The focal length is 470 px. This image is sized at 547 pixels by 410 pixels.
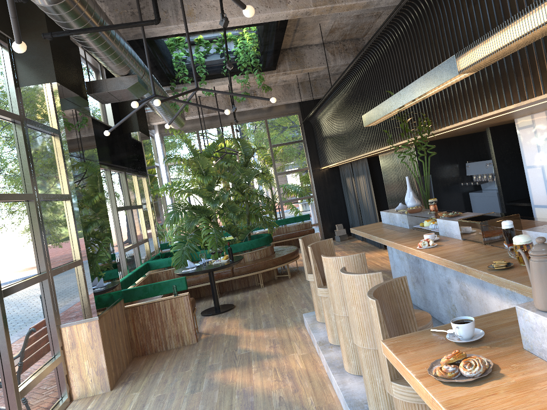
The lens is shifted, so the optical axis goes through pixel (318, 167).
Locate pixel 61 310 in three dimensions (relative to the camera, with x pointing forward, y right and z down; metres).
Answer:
(4.87, -2.64, 1.47)

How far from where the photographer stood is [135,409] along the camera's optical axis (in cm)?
434

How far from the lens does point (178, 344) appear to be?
599cm

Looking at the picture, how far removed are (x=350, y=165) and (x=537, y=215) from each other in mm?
6614

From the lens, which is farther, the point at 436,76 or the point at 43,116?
the point at 43,116

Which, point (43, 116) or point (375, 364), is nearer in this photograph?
point (375, 364)

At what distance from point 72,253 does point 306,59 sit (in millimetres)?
5984

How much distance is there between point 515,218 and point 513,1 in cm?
167

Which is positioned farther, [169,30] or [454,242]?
[169,30]

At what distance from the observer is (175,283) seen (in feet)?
19.8

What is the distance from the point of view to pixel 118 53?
17.4ft

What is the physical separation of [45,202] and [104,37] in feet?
5.91

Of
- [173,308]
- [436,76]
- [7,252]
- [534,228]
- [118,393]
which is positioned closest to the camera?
[534,228]

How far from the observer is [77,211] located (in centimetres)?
495

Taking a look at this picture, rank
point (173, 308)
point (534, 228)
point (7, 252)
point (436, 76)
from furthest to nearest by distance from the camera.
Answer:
point (173, 308) → point (7, 252) → point (436, 76) → point (534, 228)

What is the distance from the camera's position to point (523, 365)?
59.3 inches

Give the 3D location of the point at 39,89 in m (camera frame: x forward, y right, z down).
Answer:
(4.96, -2.92, -0.81)

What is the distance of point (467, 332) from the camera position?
1767 millimetres

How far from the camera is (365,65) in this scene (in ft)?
24.5

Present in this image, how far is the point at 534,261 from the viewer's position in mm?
1528

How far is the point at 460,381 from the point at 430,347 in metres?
0.34

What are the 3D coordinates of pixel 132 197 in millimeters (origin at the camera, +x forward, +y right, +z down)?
(8843, -3467, 573)

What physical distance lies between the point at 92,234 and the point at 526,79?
15.1ft
